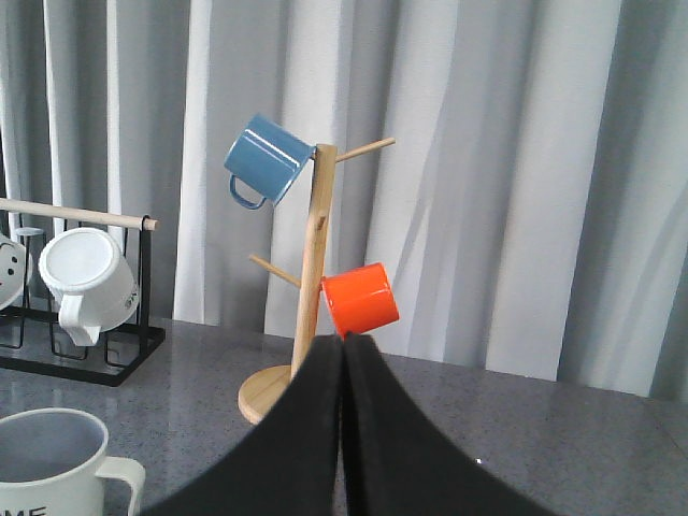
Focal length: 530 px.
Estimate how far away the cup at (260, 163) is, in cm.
50.0
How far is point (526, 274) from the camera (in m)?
0.68
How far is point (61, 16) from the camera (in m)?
0.69
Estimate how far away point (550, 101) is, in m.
0.63
